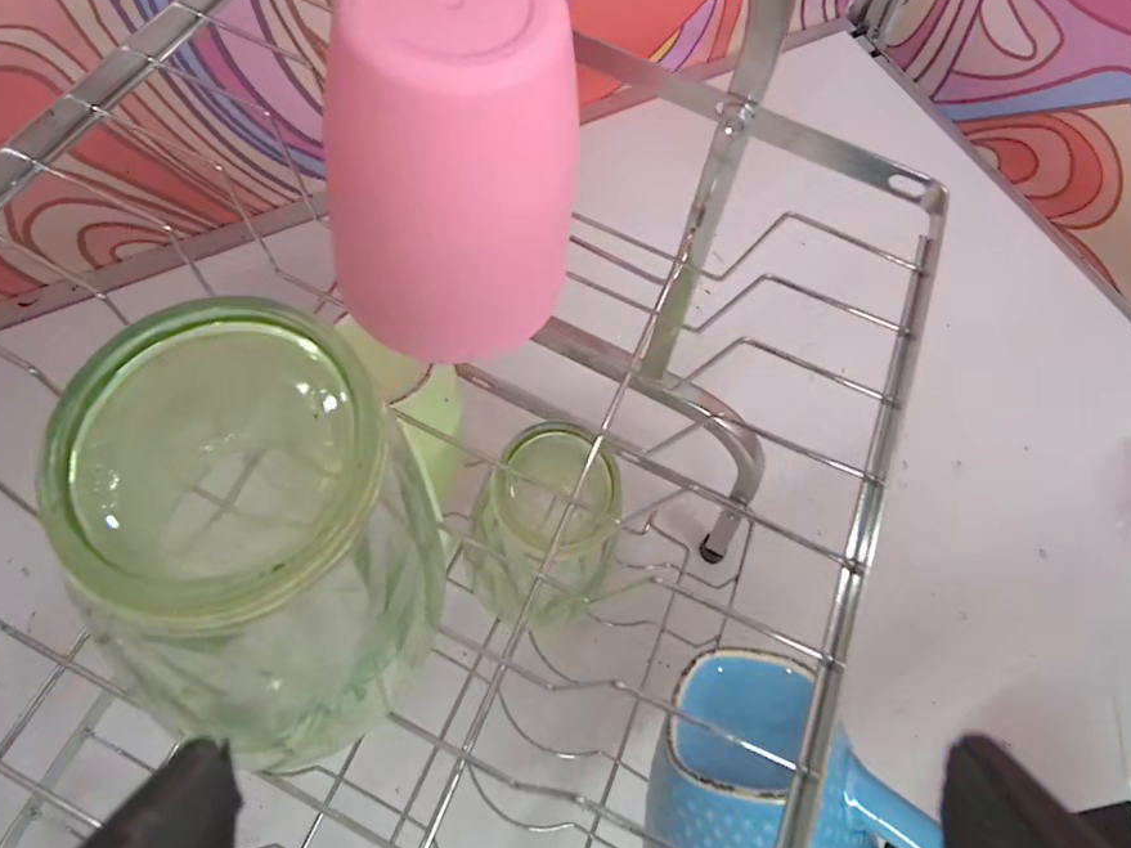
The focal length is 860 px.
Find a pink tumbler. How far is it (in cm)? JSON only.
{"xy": [447, 86], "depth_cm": 20.5}
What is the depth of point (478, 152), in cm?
21.7
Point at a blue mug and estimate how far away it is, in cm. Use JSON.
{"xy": [748, 692], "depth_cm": 27.6}
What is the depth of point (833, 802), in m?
0.252
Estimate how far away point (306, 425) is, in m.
0.169
